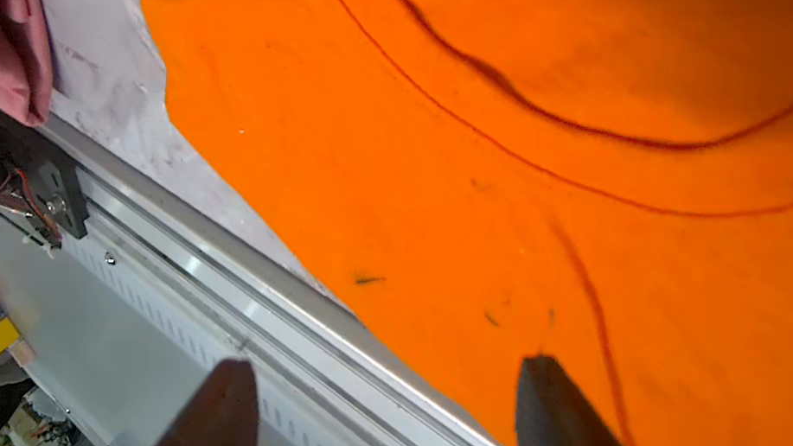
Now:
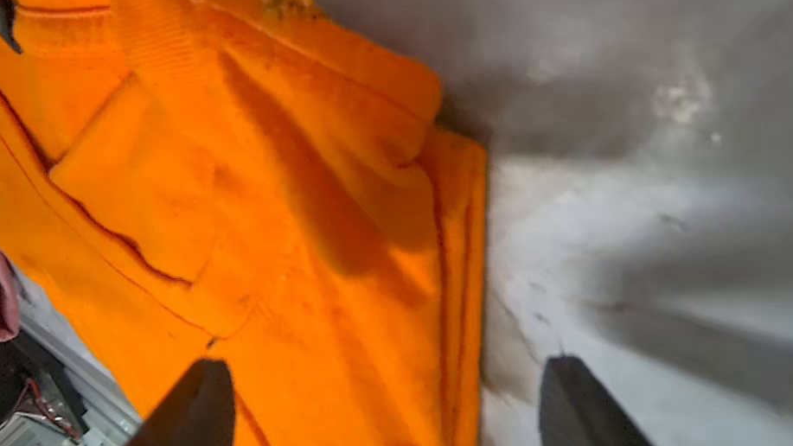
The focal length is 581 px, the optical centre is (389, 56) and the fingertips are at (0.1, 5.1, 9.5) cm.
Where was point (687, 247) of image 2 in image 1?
out of view
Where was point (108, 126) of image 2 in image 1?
out of view
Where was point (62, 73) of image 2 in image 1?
out of view
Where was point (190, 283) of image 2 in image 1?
[657, 144]
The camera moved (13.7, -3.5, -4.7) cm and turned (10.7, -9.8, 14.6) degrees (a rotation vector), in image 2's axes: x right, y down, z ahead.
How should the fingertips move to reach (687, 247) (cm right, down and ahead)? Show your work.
Same point in image 1: out of view, so can't triangulate
Estimated depth ≈ 8.2 cm
Right of the camera ≈ 4.2 cm
Down from the camera ≈ 2.5 cm
From the fingertips = (right, down, depth) - fingertips = (4.2, 2.5, 8.2) - (0.1, 5.1, 9.5) = (4.1, -2.6, -1.3) cm
Is that point where the fingertips would close? no
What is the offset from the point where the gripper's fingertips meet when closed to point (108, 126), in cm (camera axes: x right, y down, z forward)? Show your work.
Same point in image 1: out of view, so can't triangulate
Estimated depth ≈ 14.6 cm
Right of the camera ≈ -7.1 cm
Down from the camera ≈ 1.6 cm
From the fingertips = (right, down, depth) - fingertips = (-7.1, 1.6, 14.6) - (0.1, 5.1, 9.5) = (-7.2, -3.5, 5.1) cm
Is that point where the fingertips would close? no
